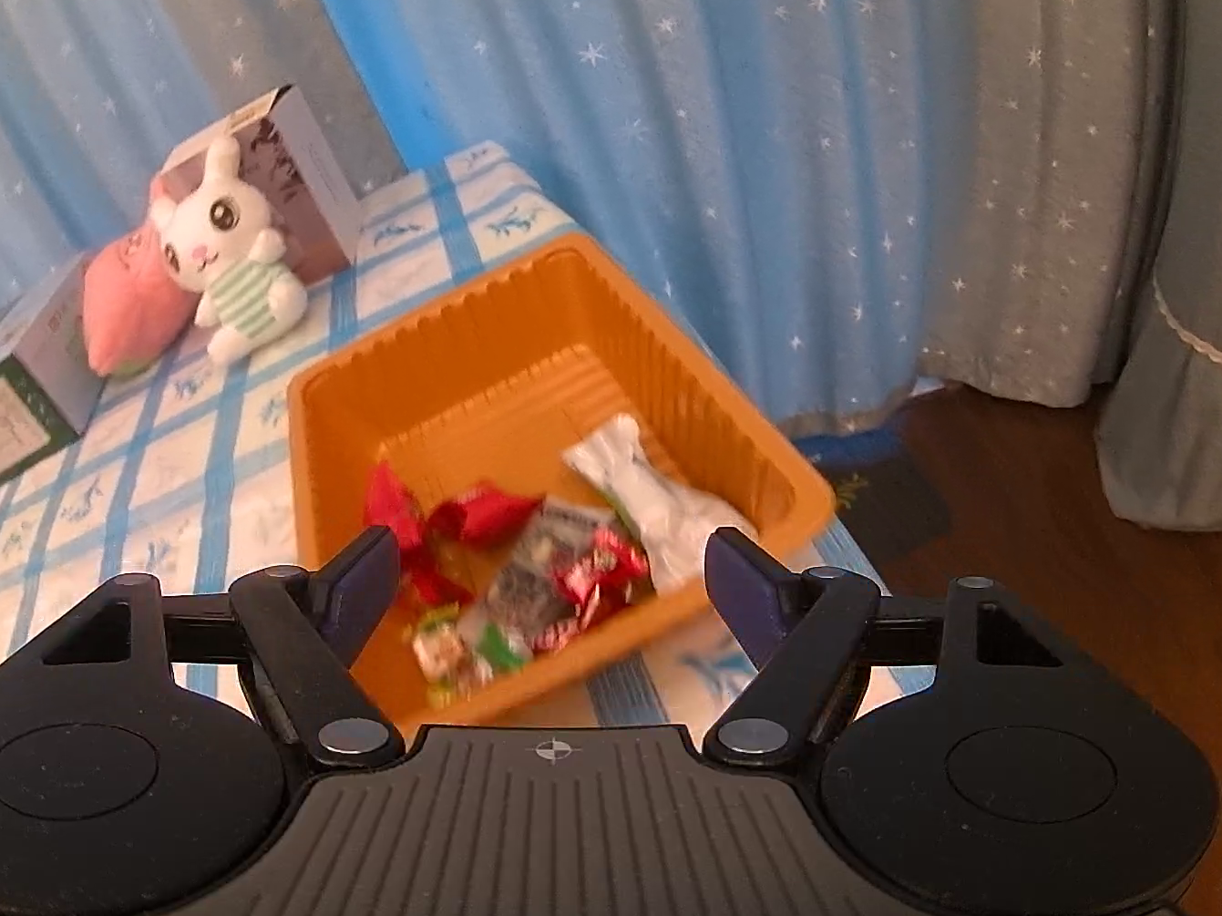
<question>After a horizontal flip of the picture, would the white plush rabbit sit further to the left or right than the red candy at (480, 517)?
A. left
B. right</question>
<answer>B</answer>
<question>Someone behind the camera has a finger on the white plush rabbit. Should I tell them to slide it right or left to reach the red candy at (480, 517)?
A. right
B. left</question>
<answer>A</answer>
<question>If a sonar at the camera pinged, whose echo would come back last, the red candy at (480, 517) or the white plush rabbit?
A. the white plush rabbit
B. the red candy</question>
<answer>A</answer>
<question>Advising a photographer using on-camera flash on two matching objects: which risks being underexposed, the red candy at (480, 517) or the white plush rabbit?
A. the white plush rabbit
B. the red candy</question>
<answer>A</answer>
